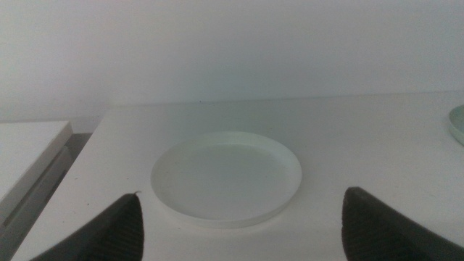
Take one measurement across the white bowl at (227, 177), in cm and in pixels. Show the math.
True size ≈ 18.6 cm
Edge pixels: (151, 180), (301, 180)
Size in pixels = 301 − 151 = 150 px
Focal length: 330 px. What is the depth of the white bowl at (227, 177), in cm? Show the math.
Distance from the camera = focal length × true size ÷ size in pixels = 330 × 18.6 ÷ 150 = 40.9 cm
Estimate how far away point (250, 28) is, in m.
0.58
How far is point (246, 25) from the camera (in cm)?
57.8
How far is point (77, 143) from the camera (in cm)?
60.9
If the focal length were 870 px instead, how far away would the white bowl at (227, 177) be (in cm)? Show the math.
Distance from the camera = focal length × true size ÷ size in pixels = 870 × 18.6 ÷ 150 = 107.9 cm
